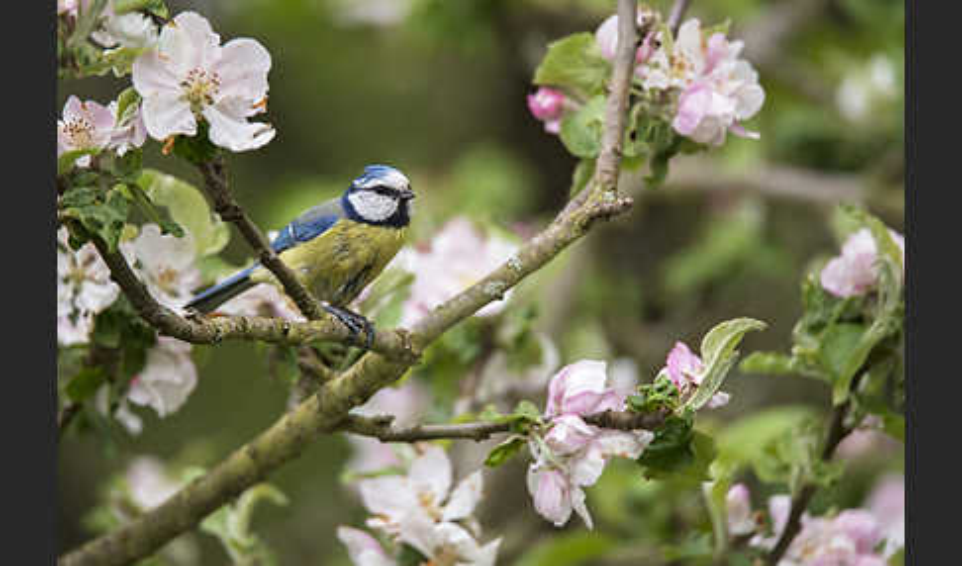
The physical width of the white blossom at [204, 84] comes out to 5.7 centimetres.
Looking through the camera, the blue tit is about 86.8 centimetres away.
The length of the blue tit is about 10.8 centimetres.
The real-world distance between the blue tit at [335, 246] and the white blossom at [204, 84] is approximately 14.3 centimetres.
